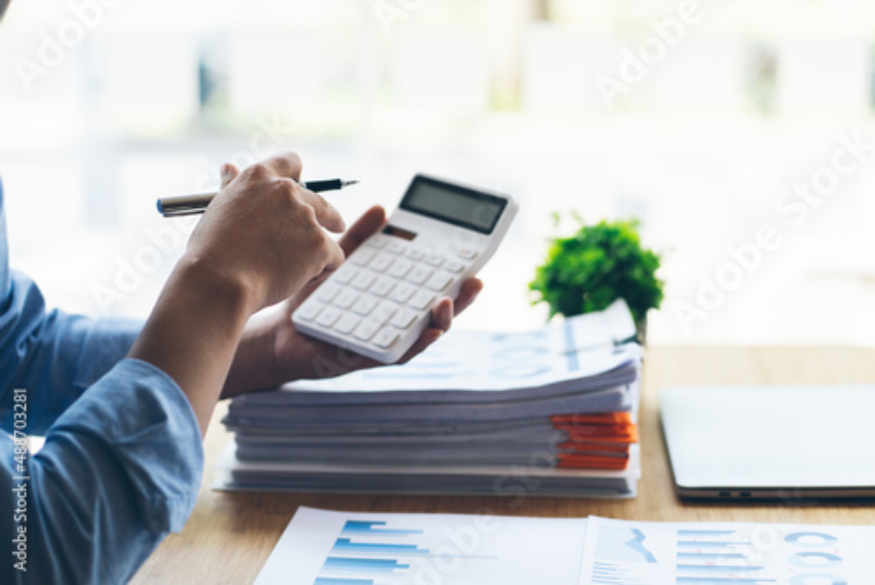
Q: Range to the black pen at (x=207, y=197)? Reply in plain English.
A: 101.6cm or so.
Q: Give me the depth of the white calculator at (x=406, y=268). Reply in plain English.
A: The camera is 109.8cm from the white calculator at (x=406, y=268).
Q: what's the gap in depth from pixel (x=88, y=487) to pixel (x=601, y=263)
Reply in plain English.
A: Something like 38.1cm.
